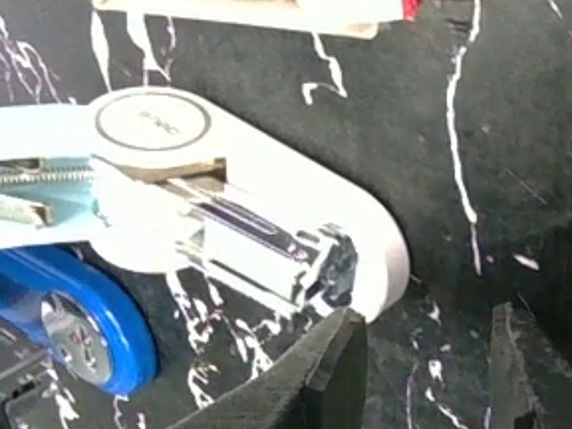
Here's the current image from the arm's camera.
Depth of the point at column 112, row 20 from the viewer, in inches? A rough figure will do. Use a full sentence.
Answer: The distance between the lens and the point at column 112, row 20 is 7 inches.
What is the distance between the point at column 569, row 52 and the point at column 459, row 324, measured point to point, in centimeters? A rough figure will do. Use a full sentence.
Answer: The distance of the point at column 569, row 52 from the point at column 459, row 324 is about 6 centimeters.
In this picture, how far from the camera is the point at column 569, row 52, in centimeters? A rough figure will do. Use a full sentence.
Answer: The distance from the camera to the point at column 569, row 52 is 12 centimeters.
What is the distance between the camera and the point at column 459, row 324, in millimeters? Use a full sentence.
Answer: From where the picture was taken, the point at column 459, row 324 is about 156 millimeters away.
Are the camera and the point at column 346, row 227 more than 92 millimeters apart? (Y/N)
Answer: Y
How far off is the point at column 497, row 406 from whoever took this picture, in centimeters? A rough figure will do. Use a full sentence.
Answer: In camera coordinates, the point at column 497, row 406 has a depth of 15 centimeters.
